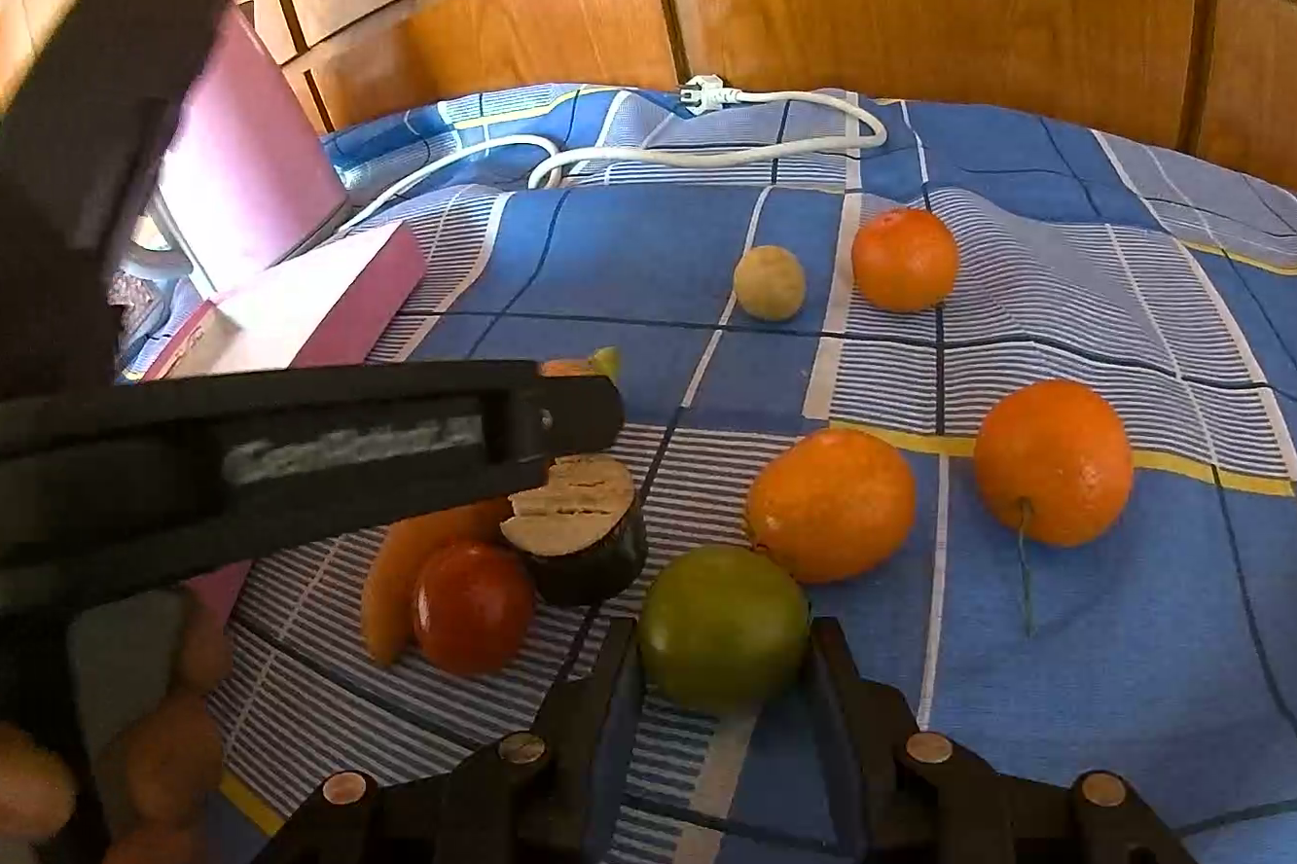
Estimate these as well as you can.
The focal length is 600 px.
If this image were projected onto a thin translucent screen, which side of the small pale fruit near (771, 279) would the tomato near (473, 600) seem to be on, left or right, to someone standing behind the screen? right
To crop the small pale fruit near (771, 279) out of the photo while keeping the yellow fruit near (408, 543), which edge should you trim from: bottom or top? top
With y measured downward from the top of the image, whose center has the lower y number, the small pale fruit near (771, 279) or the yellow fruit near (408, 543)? the small pale fruit
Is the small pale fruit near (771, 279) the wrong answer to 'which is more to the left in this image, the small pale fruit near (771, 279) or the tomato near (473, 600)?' yes
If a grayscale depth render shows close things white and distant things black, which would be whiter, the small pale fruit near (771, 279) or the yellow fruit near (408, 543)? the yellow fruit
